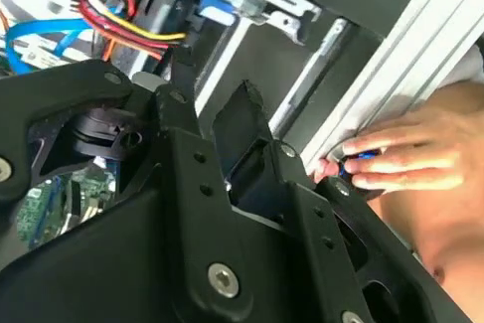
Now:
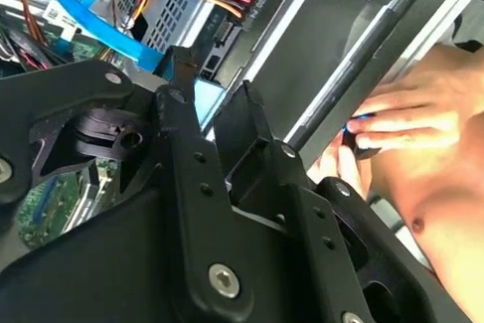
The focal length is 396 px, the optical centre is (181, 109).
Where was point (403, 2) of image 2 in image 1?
[336, 49]
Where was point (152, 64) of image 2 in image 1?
hidden
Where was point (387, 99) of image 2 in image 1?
[386, 139]
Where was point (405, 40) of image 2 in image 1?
[342, 85]
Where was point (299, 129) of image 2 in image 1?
hidden
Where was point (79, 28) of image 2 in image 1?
hidden
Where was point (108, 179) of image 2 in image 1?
[99, 209]
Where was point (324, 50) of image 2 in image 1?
[270, 93]
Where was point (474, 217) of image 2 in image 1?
out of view
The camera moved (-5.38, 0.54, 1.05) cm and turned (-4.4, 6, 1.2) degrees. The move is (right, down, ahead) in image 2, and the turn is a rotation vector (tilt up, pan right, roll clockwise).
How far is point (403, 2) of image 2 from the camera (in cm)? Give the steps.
In image 1: (336, 49)
Lens distortion: small
Without the rotation = (336, 49) rotated by (4.4, -6, -1.2) degrees = (290, 17)
Disparity in x = 290 − 403 = -113 px
Pixels from centre = 290 − 181 = 109 px
Depth = (focal length × move right − pixels from centre × move ahead) ÷ disparity = (396 × (-5.38) − 109 × 1.05) ÷ (-113) = (-2130.48 − 114.45) ÷ (-113) = -2244.93 ÷ (-113) = 19.9 cm
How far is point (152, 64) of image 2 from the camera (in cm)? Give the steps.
In image 1: hidden, so can't triangulate
Estimated depth ≈ 15.5 cm
